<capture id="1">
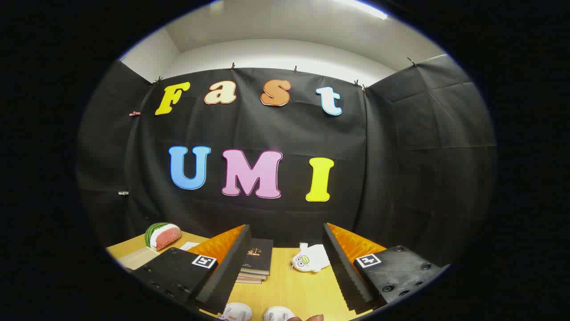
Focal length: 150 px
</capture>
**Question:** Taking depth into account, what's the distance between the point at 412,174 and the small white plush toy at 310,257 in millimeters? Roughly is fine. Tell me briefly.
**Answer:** About 752 millimetres, straight-line.

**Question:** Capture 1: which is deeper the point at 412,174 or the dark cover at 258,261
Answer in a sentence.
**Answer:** That would be the point at 412,174.

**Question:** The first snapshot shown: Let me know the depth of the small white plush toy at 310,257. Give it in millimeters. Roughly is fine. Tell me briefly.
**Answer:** Around 461 millimetres.

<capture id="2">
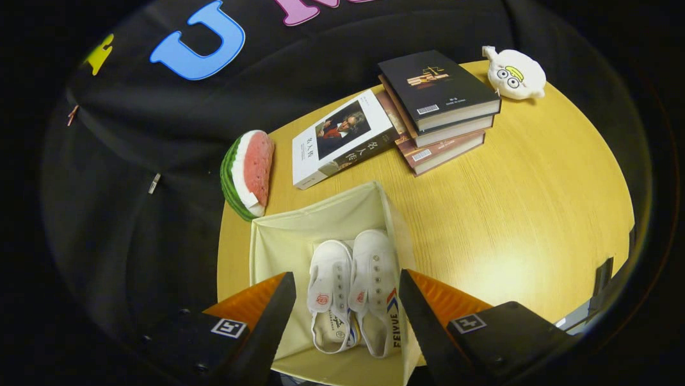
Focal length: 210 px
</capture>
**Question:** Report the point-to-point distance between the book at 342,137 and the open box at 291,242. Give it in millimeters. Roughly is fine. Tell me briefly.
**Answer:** Around 260 millimetres, point to point.

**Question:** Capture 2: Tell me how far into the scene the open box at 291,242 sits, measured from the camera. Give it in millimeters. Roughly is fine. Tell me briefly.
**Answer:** Roughly 328 millimetres.

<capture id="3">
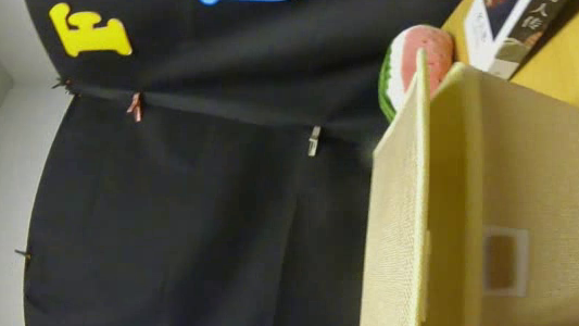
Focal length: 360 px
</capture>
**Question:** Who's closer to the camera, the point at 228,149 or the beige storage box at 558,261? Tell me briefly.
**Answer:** The beige storage box at 558,261.

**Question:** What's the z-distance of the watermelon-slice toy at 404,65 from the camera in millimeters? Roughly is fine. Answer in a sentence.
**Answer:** That's 574 millimetres.

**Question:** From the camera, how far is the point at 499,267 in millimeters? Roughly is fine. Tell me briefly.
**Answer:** 140 millimetres.

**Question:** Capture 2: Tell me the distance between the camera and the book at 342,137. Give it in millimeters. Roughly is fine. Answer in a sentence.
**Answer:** The camera is 426 millimetres from the book at 342,137.

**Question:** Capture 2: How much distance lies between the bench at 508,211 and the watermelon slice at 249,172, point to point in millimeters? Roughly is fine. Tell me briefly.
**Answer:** Best guess: 582 millimetres.

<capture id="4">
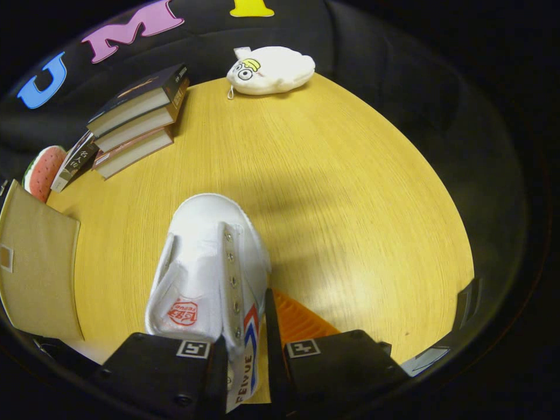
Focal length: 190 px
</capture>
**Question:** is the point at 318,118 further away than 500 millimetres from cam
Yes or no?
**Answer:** No

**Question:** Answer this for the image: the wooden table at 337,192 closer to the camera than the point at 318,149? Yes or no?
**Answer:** Yes

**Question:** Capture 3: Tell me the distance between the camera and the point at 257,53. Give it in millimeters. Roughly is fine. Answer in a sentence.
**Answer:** I'd say 1015 millimetres.

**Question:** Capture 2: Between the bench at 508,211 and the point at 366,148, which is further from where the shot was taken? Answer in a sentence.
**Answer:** The point at 366,148 is further.

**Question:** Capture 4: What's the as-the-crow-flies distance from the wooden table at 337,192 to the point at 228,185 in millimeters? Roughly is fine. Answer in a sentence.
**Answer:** I get 126 millimetres.

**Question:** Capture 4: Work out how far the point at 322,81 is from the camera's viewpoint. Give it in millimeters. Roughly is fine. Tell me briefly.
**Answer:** 337 millimetres, roughly.

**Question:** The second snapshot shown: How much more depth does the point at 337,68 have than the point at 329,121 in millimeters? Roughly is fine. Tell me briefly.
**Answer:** Close to 95 millimetres.

